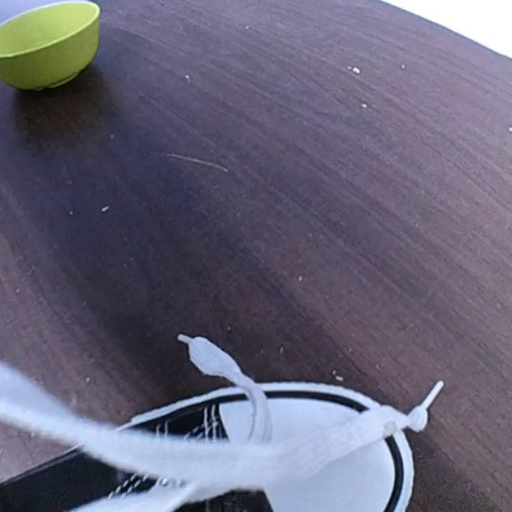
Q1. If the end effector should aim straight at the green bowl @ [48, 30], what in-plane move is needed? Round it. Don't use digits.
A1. Seventeen centimetres left / twelve centimetres up.

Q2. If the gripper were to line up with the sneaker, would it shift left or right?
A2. Right.

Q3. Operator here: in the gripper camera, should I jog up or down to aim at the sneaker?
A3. Down.

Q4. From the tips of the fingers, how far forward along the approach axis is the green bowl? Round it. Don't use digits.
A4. Thirty-six centimetres.

